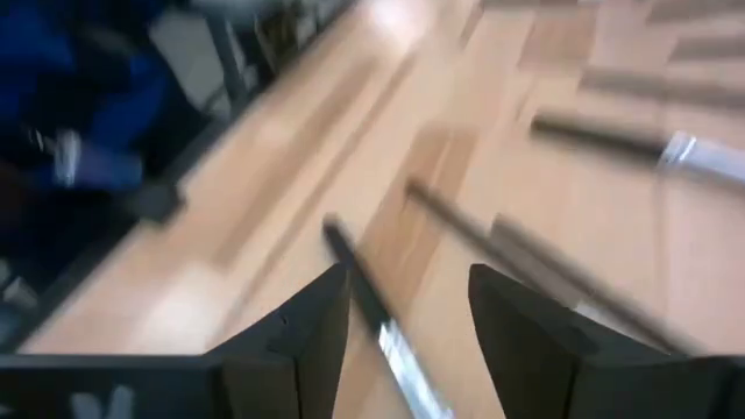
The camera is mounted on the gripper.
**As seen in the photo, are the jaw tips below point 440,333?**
no

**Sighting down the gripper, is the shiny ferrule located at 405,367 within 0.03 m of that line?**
no

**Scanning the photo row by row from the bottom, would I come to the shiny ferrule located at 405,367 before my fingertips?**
yes

